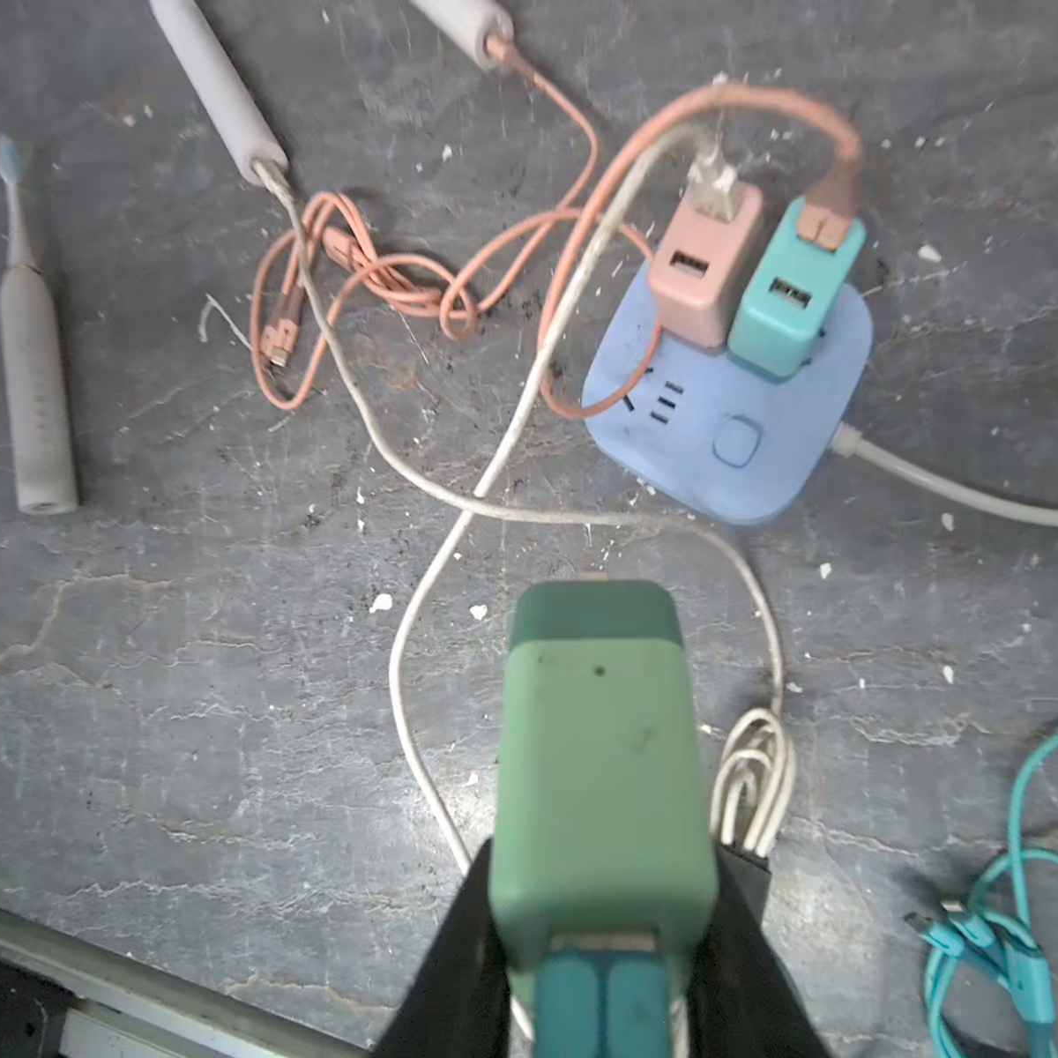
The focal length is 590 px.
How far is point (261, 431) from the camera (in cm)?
31.5
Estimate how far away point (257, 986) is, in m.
0.291
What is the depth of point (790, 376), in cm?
21.0
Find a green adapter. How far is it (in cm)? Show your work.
Location: (604, 868)
Endpoints: (495, 819), (707, 819)
Span in the image = 707 - 495 = 212 px
Physical span ≈ 2.5 cm
Depth = focal length * physical span / span in the image = 590 * 2.5 / 212 = 7.0 cm
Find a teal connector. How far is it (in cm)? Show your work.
Location: (798, 280)
Endpoints: (755, 271), (830, 307)
Span in the image = sqrt((830 - 755)^2 + (307 - 271)^2) = 83 px
Physical span ≈ 2.5 cm
Depth = focal length * physical span / span in the image = 590 * 2.5 / 83 = 17.8 cm
